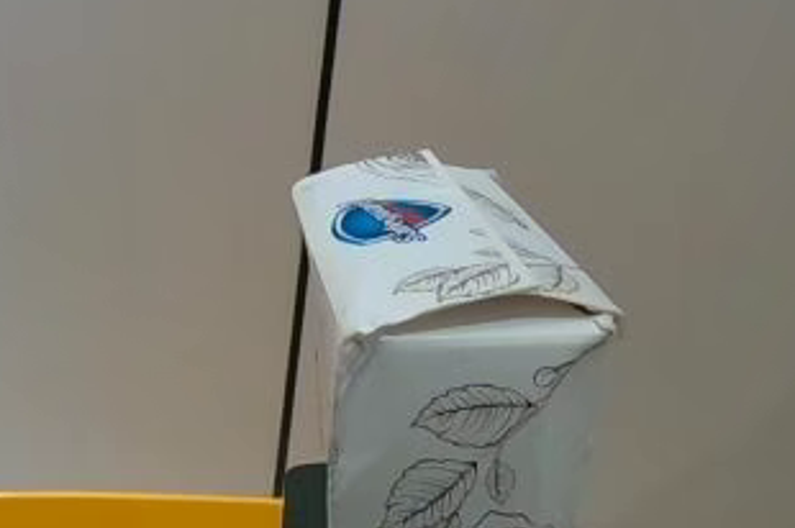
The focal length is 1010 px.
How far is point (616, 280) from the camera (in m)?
0.419
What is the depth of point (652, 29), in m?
0.362
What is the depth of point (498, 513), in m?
0.129
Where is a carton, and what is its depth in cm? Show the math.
Location: (465, 334)
Endpoints: (327, 439), (590, 416)
Apparent size = sqrt((590 - 327)^2 + (439 - 416)^2) = 264 px
True size: about 3.2 cm
Distance from the camera = focal length * true size / apparent size = 1010 * 3.2 / 264 = 12.2 cm
